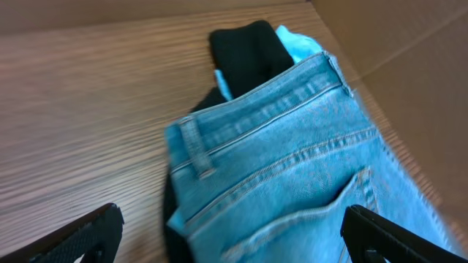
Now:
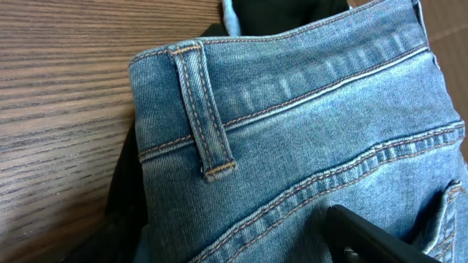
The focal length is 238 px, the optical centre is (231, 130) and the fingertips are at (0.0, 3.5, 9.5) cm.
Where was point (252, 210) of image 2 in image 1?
[223, 192]
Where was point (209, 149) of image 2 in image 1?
[198, 165]
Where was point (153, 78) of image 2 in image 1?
[172, 136]
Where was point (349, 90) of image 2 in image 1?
[278, 123]
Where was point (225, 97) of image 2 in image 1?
[206, 139]
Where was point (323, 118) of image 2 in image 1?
[261, 141]
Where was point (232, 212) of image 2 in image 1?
[213, 193]
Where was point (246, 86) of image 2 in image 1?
[216, 132]
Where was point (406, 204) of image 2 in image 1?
[323, 184]
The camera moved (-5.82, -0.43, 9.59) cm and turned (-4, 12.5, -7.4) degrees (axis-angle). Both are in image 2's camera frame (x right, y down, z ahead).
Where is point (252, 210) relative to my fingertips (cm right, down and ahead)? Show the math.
Match in image 1: (223, 192)
Lens distortion: small
With the camera's turn undone = (223, 192) rotated by (4, -12.5, 7.4) degrees = (163, 171)
Parallax in x = 163 - 252 = -89 px
Pixels from centre = 163 - 231 = -68 px
Depth = (focal length × move right - pixels from centre × move ahead) / parallax = (238 × (-5.82) - (-68) × 9.59) / (-89) = (-1385.16 - (-652.12)) / (-89) = -733.04 / (-89) = 8.2 cm
Right of the camera = (x - centre x) × depth / focal length = (252 - 231) × 8.2 / 238 = 0.7 cm
Down from the camera = (y - centre y) × depth / focal length = (210 - 130) × 8.2 / 238 = 2.8 cm
From the fingertips = (right, down, depth) - fingertips = (0.7, 2.8, 8.2) - (0.0, 3.5, 9.5) = (0.7, -0.7, -1.3) cm
Would closing now pinch that exact spot? maybe
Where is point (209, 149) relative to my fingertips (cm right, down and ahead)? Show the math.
Match in image 1: (198, 165)
Lens distortion: small
With the camera's turn undone = (198, 165) rotated by (4, -12.5, 7.4) degrees = (140, 141)
Parallax in x = 140 - 209 = -69 px
Pixels from centre = 140 - 231 = -91 px
Depth = (focal length × move right - pixels from centre × move ahead) / parallax = (238 × (-5.82) - (-91) × 9.59) / (-69) = (-1385.16 - (-872.69)) / (-69) = -512.47 / (-69) = 7.4 cm
Right of the camera = (x - centre x) × depth / focal length = (209 - 231) × 7.4 / 238 = -0.7 cm
Down from the camera = (y - centre y) × depth / focal length = (149 - 130) × 7.4 / 238 = 0.6 cm
From the fingertips = (right, down, depth) - fingertips = (-0.7, 0.6, 7.4) - (0.0, 3.5, 9.5) = (-0.7, -2.9, -2.1) cm
Would closing now pinch that exact spot? no
